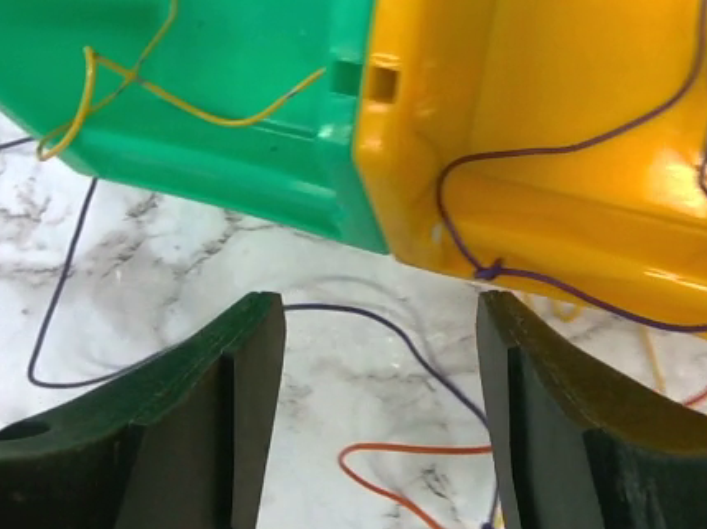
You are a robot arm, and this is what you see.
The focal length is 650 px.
Prompt: If the gripper is at the image centre, which way, left or right, must it move in the image to reach the yellow plastic bin at (536, 27)?
A) right B) left
Response: A

Prompt: Suppose the image is mirrored so that its top and bottom trade places. Is the yellow plastic bin at (536, 27) then on the right or left side?
A) left B) right
Response: B

